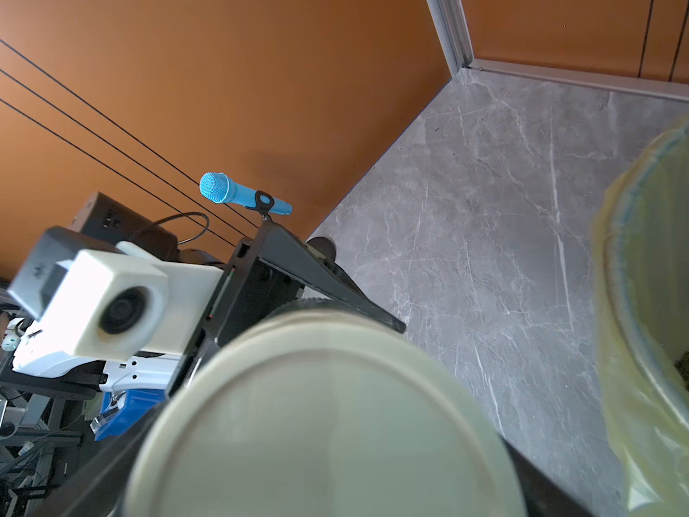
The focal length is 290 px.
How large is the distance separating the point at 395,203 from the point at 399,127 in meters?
0.237

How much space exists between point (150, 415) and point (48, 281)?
6.5cm

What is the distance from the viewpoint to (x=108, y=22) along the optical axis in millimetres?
394

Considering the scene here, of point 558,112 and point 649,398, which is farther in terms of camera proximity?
point 558,112

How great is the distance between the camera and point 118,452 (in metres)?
0.065

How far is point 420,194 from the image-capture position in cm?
62.5

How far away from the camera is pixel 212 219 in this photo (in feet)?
2.123

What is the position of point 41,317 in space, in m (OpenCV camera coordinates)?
(-0.107, 0.020, 0.090)

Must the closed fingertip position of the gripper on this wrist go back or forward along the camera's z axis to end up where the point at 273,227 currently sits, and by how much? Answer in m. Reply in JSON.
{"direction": "forward", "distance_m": 0.061}

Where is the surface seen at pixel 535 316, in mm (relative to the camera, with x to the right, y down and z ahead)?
(258, 74, 436)

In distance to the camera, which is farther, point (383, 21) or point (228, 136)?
point (383, 21)

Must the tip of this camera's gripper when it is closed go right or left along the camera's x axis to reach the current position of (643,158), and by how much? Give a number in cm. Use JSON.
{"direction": "right", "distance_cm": 18.3}

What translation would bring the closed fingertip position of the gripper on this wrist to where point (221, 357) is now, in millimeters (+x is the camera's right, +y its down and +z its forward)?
(-16, -28, -34)

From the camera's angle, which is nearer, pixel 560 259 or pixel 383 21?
pixel 560 259

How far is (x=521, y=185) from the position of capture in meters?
0.523

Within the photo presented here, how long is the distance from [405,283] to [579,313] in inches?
9.43

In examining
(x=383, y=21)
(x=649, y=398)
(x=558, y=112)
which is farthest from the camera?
(x=383, y=21)

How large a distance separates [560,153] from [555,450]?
1.329 ft

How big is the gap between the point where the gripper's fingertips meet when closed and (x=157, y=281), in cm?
8.3

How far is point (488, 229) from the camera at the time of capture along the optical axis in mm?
521

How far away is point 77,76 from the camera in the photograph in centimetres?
40.5

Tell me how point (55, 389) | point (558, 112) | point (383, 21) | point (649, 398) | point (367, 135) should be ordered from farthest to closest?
point (367, 135) → point (383, 21) → point (558, 112) → point (55, 389) → point (649, 398)

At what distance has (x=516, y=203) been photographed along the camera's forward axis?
1.691 ft

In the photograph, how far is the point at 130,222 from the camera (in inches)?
7.04

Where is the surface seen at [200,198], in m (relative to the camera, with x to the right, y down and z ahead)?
(-0.323, -0.125, 0.607)

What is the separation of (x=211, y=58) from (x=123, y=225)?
17.86 inches

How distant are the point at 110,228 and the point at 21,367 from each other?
0.297 meters
